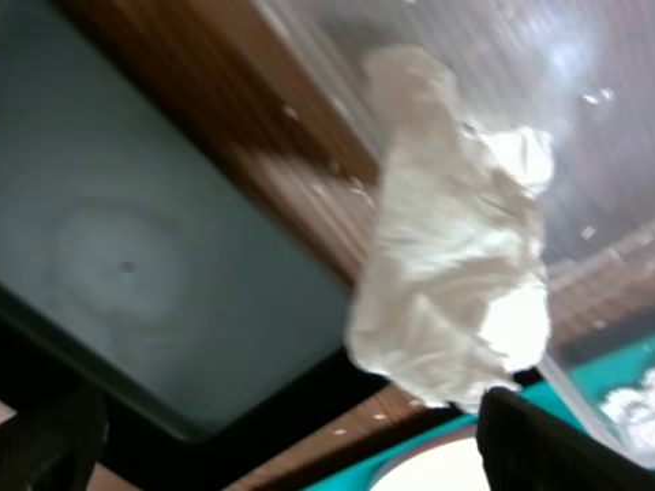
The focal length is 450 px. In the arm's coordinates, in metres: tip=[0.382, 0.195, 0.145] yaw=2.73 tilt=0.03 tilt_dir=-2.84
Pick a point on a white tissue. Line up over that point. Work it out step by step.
White tissue: pixel (448, 329)
Going straight down, the gripper lands at: (287, 190)
Error right in the image ≈ 0.042 m
Error up in the image ≈ 0.001 m
Image right, in the arm's axes = (cos(yaw), sin(yaw)) = (cos(2.73), sin(2.73)) = (-0.916, 0.400)
Image up, in the arm's axes = (-sin(yaw), cos(yaw)) = (-0.400, -0.916)
Move = error right × image right + error up × image up = 0.042 × (-0.916, 0.400) + 0.001 × (-0.400, -0.916) = (-0.039, 0.016) m
Goal = tip + move = (0.382, 0.195) + (-0.039, 0.016) = (0.343, 0.211) m
Distance to move = √((-0.039)² + 0.016²) = 0.042 m
Lined up already (within 0.02 m)? 0.042 ≥ 0.02, so no
